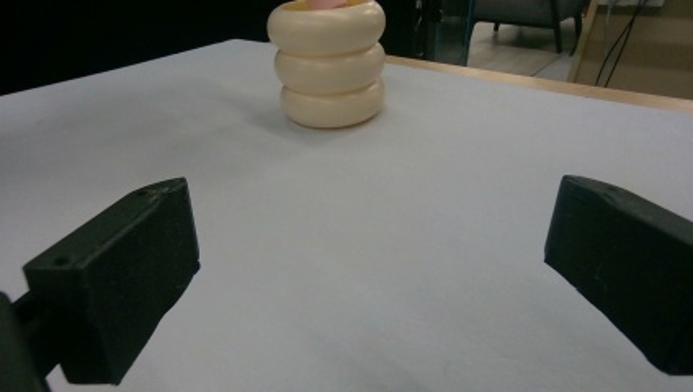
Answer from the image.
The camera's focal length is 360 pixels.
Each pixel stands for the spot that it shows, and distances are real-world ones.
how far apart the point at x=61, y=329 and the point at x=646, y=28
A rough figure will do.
1601 millimeters

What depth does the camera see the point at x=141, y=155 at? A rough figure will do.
312 millimeters

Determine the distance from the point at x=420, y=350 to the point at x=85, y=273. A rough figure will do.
130 millimeters

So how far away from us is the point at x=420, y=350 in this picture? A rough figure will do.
149 millimeters

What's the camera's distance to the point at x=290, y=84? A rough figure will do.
316 millimeters

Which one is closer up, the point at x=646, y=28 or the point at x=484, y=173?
the point at x=484, y=173

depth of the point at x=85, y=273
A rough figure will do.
55 millimeters

